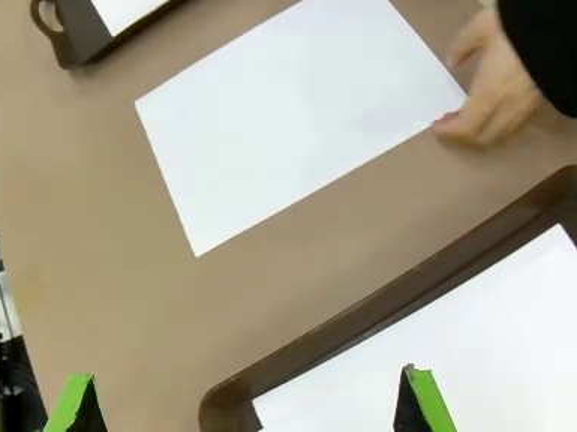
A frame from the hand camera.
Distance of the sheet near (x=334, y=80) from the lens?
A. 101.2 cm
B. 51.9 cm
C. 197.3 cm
B
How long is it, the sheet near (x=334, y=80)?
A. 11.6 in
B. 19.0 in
A
